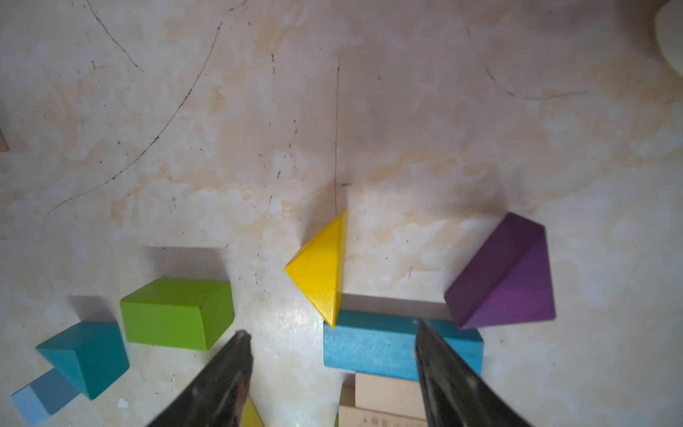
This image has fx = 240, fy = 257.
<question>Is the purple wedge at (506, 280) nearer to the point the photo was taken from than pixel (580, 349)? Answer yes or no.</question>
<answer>yes</answer>
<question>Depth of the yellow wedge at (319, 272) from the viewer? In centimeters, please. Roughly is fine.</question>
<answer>13 cm</answer>
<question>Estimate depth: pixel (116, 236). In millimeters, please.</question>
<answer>184 mm</answer>
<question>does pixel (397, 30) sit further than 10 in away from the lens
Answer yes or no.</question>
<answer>no</answer>
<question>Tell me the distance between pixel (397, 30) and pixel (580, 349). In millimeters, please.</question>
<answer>195 mm</answer>
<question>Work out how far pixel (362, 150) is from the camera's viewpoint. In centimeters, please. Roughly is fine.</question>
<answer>14 cm</answer>
